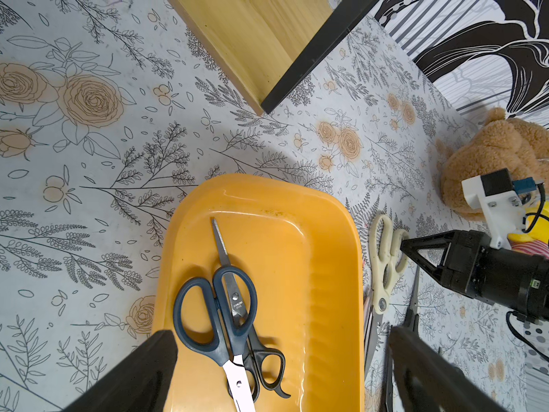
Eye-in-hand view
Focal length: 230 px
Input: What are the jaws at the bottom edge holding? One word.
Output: Nothing
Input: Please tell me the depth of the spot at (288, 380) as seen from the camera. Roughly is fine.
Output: 22 centimeters.
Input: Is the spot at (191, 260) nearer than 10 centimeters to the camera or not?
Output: No.
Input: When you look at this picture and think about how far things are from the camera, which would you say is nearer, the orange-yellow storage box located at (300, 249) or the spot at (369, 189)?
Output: The orange-yellow storage box located at (300, 249).
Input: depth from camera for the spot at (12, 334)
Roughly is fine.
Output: 14 centimeters.
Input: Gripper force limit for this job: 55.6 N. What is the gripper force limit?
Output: 55.6 N
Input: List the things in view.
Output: Yellow tray, scissors, wooden object, robot grippers, brown plush, floral cover
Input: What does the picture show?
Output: A tabletop with a floral cover, where a robot's dark jaws are over a tray of scissors and another gripper is at the right.
